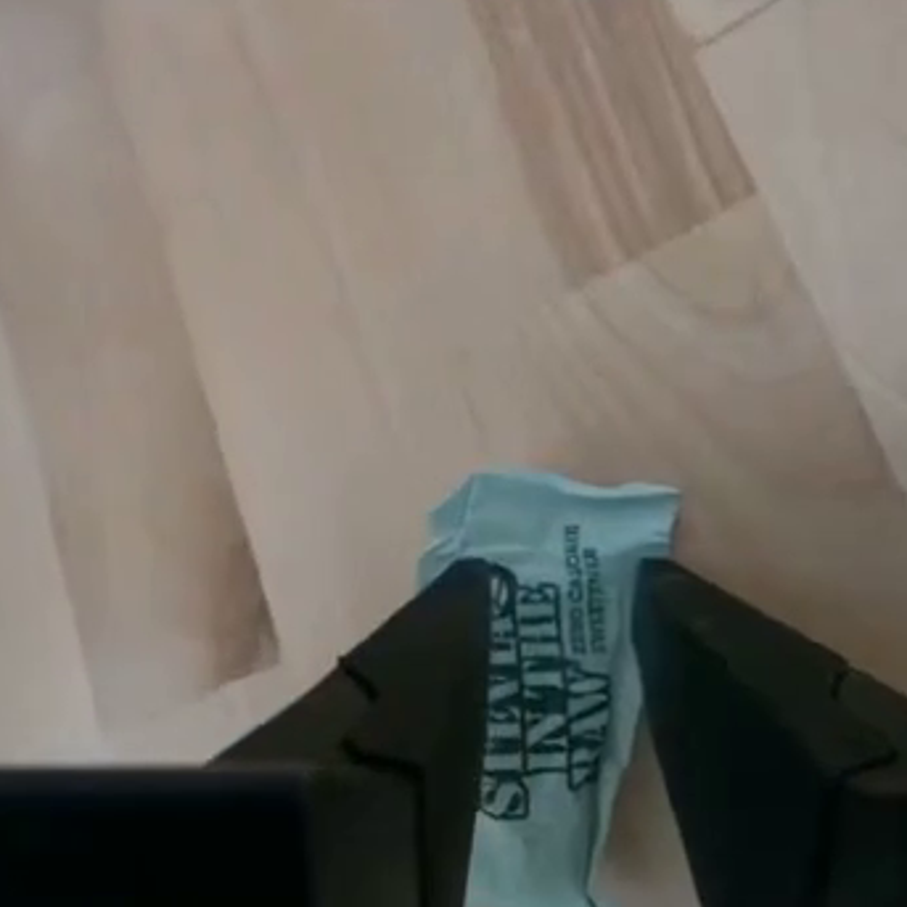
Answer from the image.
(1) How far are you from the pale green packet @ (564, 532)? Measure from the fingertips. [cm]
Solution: About 0.9 cm.
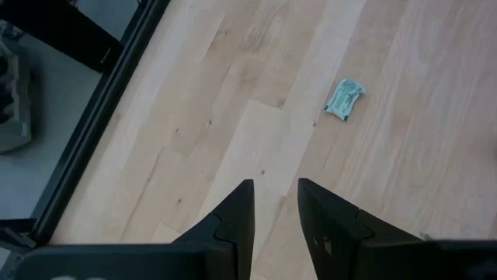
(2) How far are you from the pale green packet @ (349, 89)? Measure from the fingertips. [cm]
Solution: About 22.5 cm.
